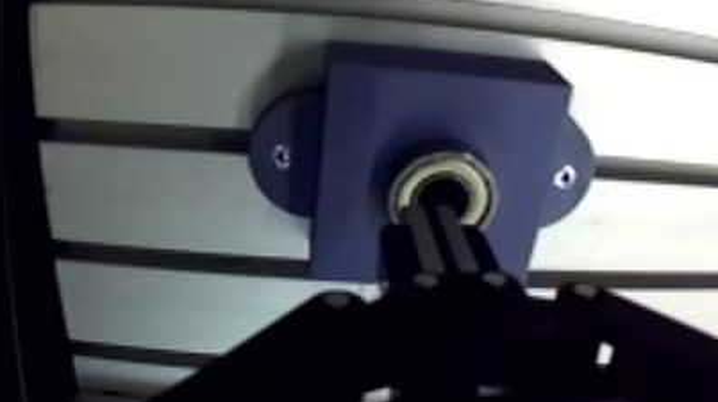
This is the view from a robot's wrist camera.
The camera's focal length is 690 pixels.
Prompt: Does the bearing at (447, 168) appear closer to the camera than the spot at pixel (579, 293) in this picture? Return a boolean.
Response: false

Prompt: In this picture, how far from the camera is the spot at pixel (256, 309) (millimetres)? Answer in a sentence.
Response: The distance between the lens and the spot at pixel (256, 309) is 263 mm.

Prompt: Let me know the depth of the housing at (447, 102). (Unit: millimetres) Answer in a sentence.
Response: The housing at (447, 102) is at a depth of 202 mm.

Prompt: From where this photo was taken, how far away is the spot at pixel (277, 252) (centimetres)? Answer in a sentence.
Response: Along the camera's viewing axis, the spot at pixel (277, 252) is 25.1 cm out.

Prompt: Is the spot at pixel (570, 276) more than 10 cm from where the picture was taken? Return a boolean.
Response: true

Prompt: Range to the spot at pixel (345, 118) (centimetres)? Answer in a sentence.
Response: The spot at pixel (345, 118) is at a depth of 20.2 cm.

